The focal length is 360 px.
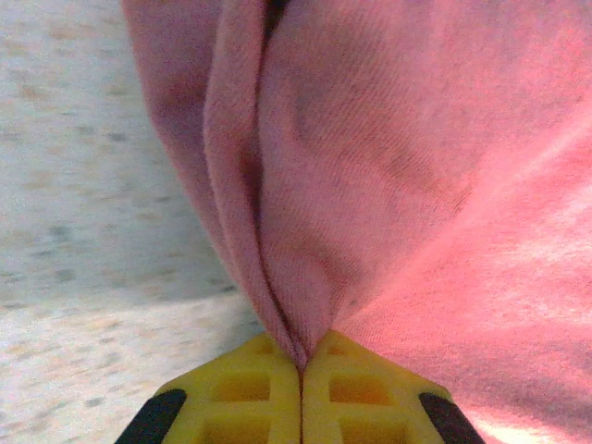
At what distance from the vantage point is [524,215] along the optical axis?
0.109 meters

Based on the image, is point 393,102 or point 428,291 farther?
point 428,291

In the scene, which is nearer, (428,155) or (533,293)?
(428,155)

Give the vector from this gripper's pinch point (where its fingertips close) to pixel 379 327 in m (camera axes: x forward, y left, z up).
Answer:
(0.014, -0.024, 0.003)

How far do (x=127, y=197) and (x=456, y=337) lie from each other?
0.352ft

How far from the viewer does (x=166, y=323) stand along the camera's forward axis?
0.348 feet

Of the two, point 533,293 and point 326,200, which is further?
point 533,293

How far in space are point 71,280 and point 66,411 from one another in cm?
4.0

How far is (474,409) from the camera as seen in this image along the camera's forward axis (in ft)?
0.392

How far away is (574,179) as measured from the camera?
0.105 meters

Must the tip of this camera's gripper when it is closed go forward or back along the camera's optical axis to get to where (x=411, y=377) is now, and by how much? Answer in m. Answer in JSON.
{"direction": "back", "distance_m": 0.026}

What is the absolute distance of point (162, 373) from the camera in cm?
10.9

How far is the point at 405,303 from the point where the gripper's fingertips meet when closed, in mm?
35

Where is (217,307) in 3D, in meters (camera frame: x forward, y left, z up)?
(0.109, 0.024, -0.026)

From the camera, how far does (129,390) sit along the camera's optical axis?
0.108 m

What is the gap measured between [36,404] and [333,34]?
0.415ft

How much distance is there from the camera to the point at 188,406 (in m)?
0.059

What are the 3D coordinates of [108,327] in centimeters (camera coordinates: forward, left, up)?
(10.3, 5.4, -3.1)

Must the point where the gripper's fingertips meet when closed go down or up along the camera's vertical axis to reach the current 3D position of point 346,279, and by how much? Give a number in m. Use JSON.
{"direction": "up", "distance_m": 0.020}

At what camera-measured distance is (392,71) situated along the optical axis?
3.11 inches

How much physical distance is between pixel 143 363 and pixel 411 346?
81 millimetres

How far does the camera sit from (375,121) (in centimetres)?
8.2

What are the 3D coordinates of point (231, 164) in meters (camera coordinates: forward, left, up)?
(0.081, 0.015, 0.013)

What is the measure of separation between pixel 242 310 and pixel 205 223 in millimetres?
36

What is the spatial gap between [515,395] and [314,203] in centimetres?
10.1
